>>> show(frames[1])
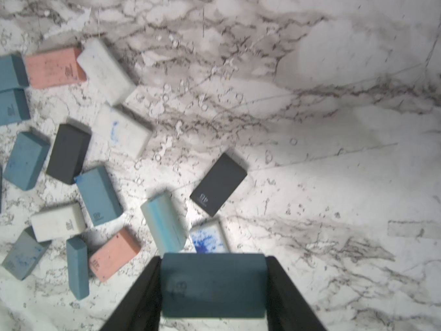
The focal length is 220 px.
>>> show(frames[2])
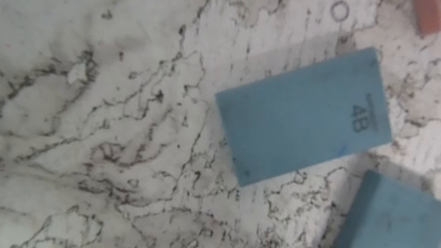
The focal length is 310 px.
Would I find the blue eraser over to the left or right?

Right

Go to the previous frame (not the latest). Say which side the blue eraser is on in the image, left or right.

Left

